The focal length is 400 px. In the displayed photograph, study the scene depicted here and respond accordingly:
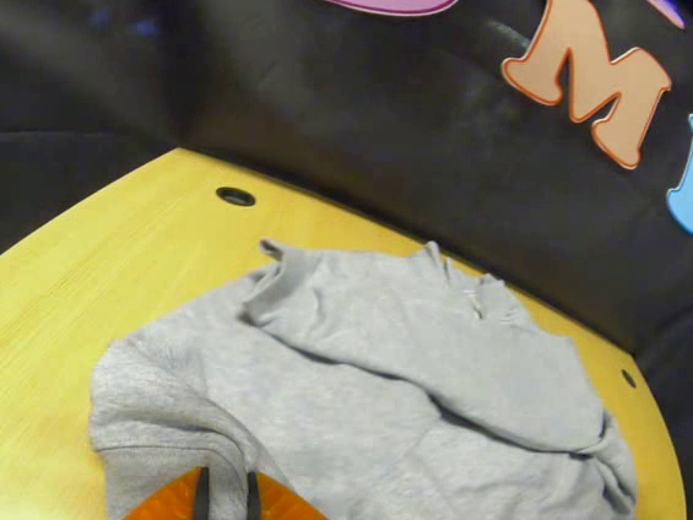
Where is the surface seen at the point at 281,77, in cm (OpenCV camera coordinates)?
(-6.8, -28.3, 47.9)

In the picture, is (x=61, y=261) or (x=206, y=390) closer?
(x=206, y=390)

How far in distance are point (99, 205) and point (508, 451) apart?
457 mm

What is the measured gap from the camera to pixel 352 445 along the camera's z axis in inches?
8.26

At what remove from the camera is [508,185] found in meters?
0.56

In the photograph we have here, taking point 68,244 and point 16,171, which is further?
point 16,171

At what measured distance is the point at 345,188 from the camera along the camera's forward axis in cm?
57.6

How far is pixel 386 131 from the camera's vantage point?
0.53 metres

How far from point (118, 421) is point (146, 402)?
18mm

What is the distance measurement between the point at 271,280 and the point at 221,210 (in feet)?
0.56

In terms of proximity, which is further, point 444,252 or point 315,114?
point 444,252

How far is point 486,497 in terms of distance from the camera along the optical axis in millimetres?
221

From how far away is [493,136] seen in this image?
523 mm

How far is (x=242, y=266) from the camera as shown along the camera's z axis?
34.4 cm

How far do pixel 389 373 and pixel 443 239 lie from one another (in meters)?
0.39

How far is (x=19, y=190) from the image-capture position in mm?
405

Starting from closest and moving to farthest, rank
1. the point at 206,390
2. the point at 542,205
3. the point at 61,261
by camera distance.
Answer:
the point at 206,390 < the point at 61,261 < the point at 542,205

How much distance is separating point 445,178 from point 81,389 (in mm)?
538

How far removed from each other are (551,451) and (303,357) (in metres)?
0.27

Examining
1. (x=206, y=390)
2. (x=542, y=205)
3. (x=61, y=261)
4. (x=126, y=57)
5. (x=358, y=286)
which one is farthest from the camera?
(x=542, y=205)

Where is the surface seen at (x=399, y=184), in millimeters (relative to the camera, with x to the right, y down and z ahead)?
(82, -126, 570)

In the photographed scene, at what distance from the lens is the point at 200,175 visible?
0.48 metres

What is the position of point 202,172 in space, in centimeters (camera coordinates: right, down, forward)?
(-18.6, -14.1, 49.8)
